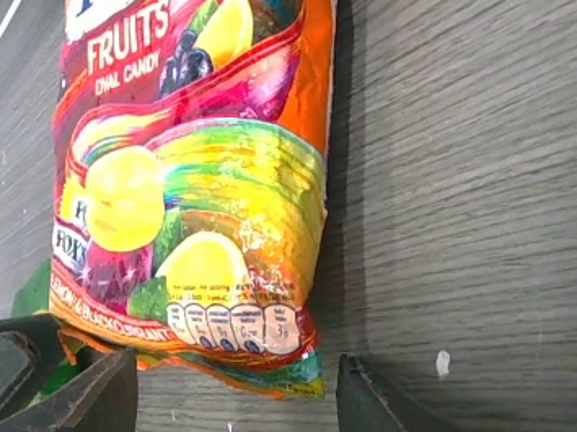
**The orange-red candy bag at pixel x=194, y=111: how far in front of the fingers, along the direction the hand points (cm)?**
Estimated 5.0 cm.

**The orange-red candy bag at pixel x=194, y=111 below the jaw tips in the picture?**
No.

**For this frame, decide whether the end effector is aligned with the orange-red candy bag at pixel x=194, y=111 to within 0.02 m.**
No.

